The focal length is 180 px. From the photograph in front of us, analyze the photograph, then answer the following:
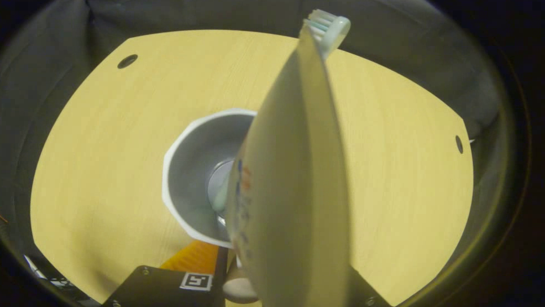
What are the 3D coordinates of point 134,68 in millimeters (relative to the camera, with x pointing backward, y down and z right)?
(-232, -198, -265)

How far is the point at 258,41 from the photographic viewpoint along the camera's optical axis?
11.28 inches

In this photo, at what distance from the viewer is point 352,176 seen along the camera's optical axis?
206mm

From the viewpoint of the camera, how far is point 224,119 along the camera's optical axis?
8.9 cm

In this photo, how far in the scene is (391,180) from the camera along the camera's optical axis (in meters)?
0.210

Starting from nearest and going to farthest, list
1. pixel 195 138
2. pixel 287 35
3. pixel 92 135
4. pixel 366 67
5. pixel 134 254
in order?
pixel 195 138, pixel 134 254, pixel 92 135, pixel 366 67, pixel 287 35

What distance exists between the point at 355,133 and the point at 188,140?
0.719ft

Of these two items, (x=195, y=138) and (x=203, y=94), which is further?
(x=203, y=94)

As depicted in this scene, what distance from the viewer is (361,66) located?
0.978 feet

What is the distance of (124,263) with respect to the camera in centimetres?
12.2

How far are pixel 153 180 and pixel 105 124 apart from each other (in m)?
0.156

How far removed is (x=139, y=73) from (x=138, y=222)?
28.9 cm

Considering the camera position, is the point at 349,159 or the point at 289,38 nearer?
the point at 349,159

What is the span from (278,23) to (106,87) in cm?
43.4

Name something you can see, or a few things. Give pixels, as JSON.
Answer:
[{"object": "toothpaste tube", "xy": [295, 197]}, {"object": "cup", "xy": [193, 170]}]

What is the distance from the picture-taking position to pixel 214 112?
21.3 cm

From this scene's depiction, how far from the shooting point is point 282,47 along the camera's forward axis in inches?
11.24

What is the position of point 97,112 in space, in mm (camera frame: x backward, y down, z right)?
(-188, -87, -305)
